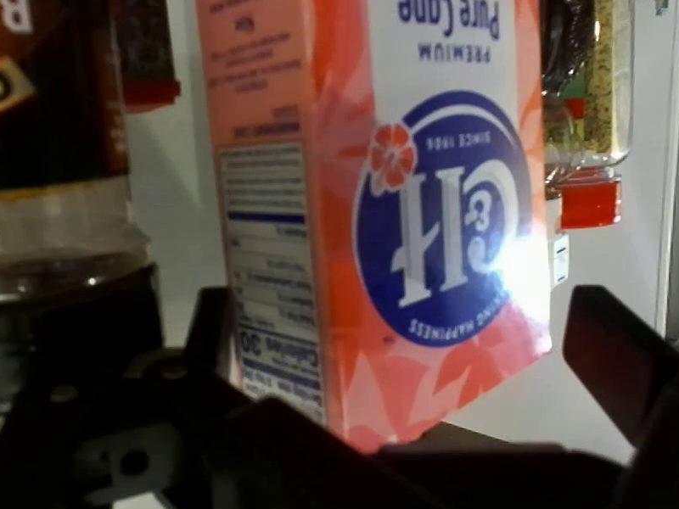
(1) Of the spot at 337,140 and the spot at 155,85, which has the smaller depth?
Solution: spot at 337,140
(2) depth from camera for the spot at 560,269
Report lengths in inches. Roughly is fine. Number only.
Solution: 41
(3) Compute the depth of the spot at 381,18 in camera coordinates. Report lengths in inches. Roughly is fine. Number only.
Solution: 5
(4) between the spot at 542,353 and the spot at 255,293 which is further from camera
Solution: spot at 542,353
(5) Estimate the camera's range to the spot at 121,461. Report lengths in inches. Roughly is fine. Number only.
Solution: 4
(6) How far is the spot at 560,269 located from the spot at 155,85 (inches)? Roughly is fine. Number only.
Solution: 38
